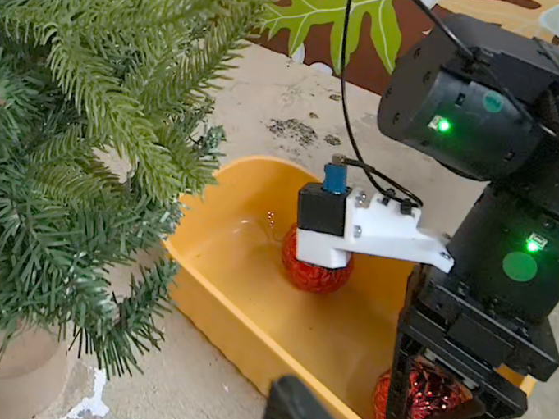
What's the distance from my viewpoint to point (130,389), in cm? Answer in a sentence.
From where the picture was taken, point (130,389) is about 40.5 cm away.

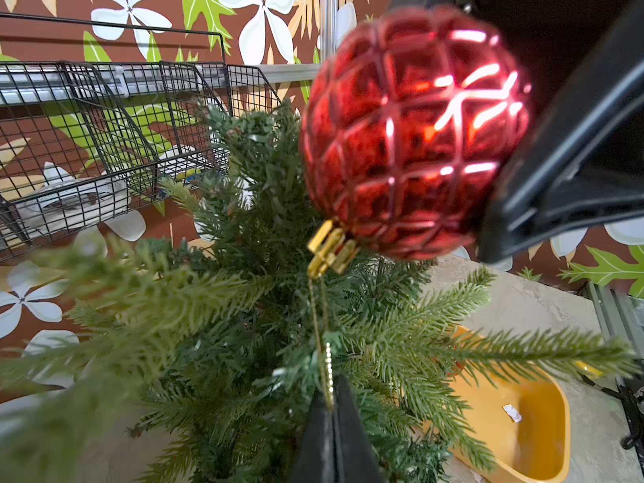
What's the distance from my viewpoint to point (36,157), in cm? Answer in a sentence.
From where the picture was taken, point (36,157) is about 33.0 cm away.

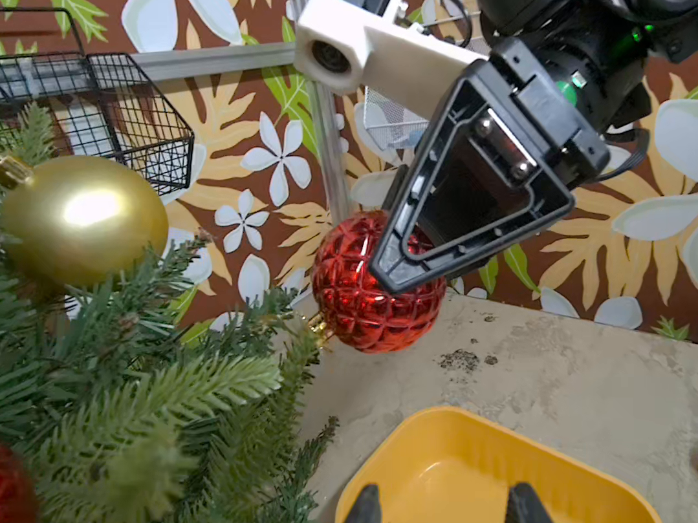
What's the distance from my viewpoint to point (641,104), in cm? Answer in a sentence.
From where the picture was taken, point (641,104) is about 22.8 cm away.

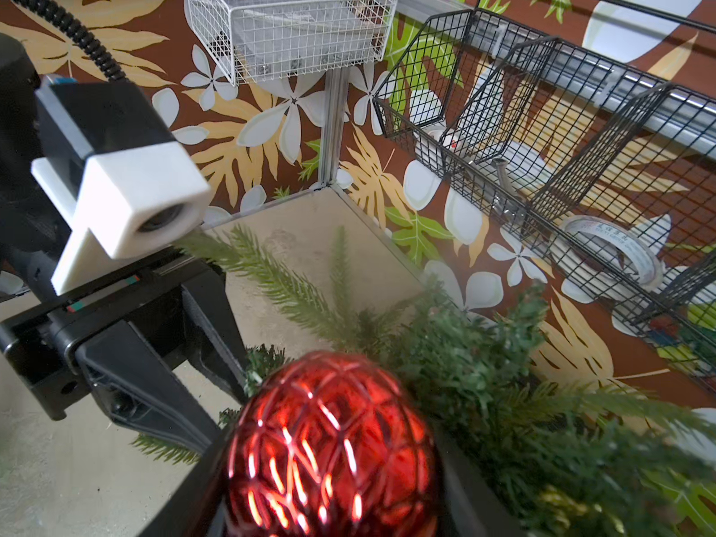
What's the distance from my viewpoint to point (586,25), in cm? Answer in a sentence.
From where the picture was taken, point (586,25) is about 33.8 cm away.

